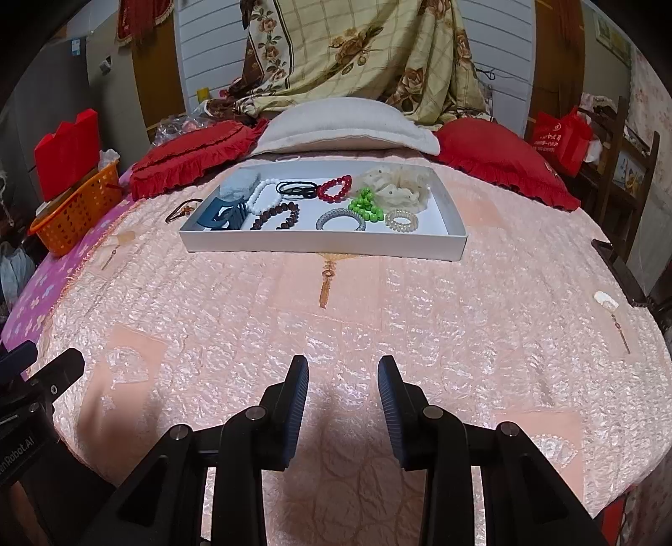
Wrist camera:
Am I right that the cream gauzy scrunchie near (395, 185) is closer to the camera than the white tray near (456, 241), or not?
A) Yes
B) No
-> B
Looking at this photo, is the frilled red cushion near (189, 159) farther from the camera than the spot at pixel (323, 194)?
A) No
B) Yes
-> B
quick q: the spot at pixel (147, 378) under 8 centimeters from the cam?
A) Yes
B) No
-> B
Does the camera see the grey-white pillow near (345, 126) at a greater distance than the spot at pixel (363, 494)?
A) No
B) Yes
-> B
